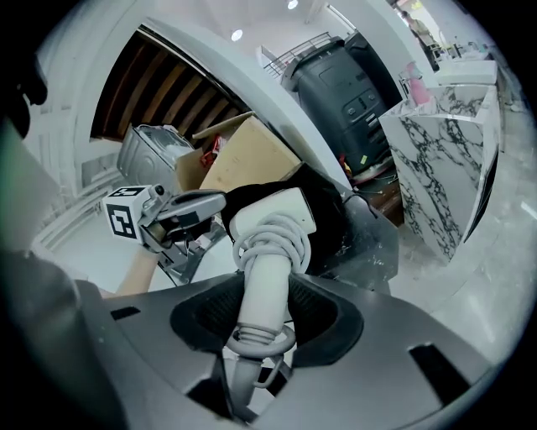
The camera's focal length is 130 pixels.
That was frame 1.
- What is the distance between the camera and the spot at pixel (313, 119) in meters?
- 0.768 metres.
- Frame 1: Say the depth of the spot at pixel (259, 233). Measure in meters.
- 0.105 metres.
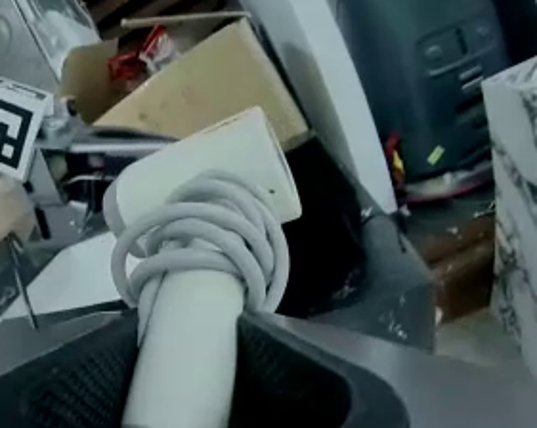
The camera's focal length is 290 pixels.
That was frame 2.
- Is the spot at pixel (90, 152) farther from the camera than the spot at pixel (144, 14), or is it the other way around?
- The spot at pixel (144, 14).
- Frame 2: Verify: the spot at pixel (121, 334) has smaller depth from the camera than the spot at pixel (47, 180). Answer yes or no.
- Yes.
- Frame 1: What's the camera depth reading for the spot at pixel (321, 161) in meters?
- 0.725 metres.
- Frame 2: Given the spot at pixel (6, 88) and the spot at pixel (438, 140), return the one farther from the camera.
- The spot at pixel (438, 140).
